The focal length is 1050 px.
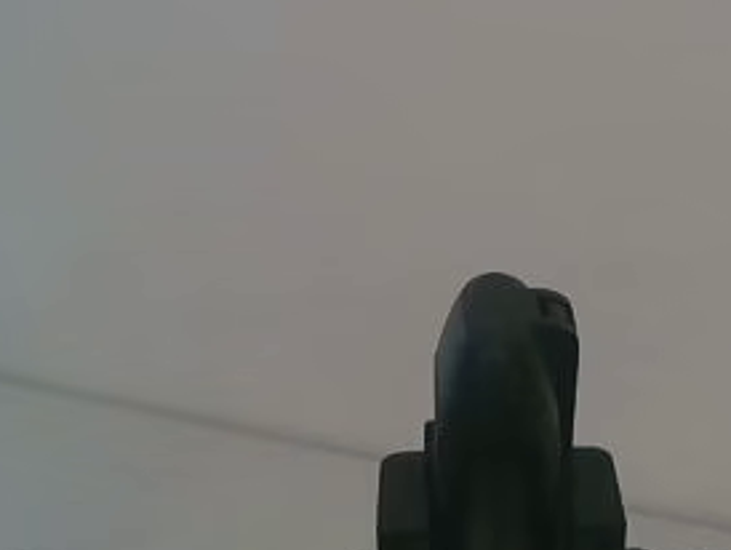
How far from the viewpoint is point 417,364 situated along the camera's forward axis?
657 mm

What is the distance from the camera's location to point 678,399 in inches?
22.03

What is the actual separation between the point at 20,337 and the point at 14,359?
1.09 inches

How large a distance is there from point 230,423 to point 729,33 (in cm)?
46.1

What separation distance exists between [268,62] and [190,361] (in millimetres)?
246

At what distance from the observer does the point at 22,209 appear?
83.1cm

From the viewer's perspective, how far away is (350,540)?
579 millimetres

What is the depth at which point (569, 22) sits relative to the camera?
521mm

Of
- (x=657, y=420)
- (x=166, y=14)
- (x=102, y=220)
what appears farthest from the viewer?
(x=102, y=220)

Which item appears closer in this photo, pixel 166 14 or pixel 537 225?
pixel 537 225

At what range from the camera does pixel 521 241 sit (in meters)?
0.582

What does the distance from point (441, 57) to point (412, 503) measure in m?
0.440

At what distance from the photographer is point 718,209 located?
50.9 cm

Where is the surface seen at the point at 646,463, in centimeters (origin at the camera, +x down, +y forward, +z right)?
(10.7, 58.6, 16.1)

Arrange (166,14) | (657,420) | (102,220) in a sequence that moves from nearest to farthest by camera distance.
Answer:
(657,420) → (166,14) → (102,220)

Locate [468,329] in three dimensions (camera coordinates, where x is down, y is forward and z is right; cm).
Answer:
(0.8, 15.5, 1.5)

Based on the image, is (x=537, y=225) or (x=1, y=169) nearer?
(x=537, y=225)

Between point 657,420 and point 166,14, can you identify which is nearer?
point 657,420

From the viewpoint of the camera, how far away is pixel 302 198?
66.4 cm

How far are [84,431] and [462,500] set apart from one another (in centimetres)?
64.2

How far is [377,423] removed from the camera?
695 millimetres

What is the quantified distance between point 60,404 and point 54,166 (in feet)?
0.581

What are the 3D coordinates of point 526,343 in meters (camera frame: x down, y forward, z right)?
(0.010, 0.153, 0.024)
